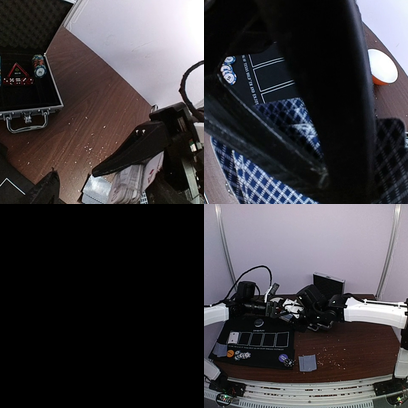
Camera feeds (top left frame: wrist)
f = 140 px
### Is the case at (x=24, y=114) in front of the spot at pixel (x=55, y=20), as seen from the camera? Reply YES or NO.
YES

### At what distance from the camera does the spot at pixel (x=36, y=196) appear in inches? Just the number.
2.2

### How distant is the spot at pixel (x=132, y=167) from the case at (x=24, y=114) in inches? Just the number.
10.8

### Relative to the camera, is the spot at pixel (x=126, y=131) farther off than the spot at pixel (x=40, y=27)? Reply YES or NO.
YES

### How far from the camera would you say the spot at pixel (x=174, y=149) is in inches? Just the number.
4.3

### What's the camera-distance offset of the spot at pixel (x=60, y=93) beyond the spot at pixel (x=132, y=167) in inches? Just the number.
12.7

